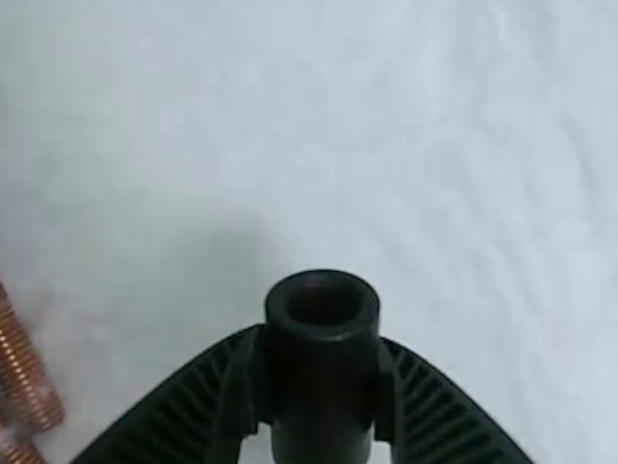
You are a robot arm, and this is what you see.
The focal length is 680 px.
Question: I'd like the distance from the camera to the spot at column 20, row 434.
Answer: 6.1 inches

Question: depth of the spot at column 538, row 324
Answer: 5.6 inches

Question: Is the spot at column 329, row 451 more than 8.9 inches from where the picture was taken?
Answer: No

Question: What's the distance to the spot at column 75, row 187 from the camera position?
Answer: 6.1 inches

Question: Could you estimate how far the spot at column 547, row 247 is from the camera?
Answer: 5.6 inches

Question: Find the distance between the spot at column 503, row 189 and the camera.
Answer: 5.6 inches

